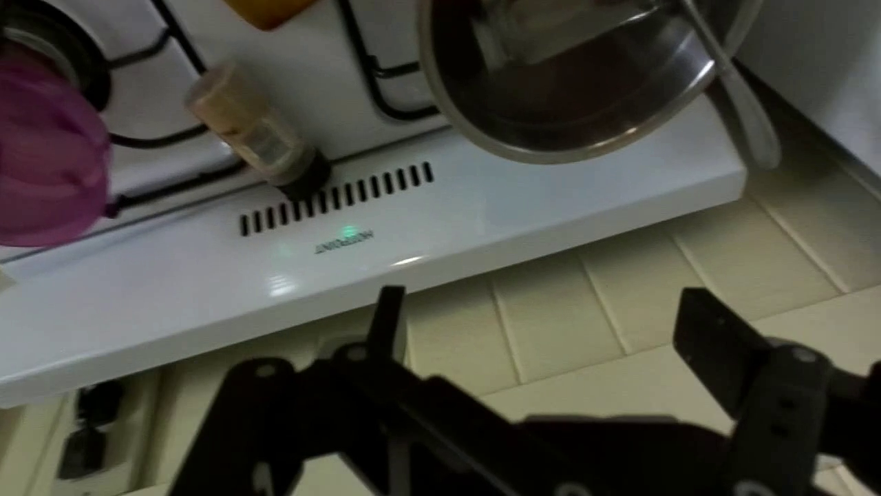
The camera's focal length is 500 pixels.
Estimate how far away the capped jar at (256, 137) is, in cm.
34.4
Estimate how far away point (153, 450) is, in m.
0.418
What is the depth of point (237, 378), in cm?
10.4
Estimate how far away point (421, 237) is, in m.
0.381
